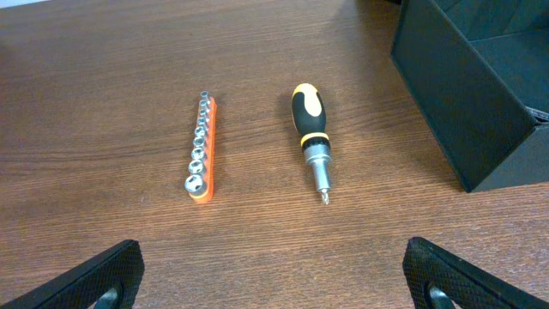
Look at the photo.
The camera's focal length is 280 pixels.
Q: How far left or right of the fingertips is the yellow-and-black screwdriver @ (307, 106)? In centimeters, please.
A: 3 centimeters to the right
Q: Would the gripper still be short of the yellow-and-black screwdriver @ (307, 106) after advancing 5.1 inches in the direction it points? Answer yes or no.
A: Yes
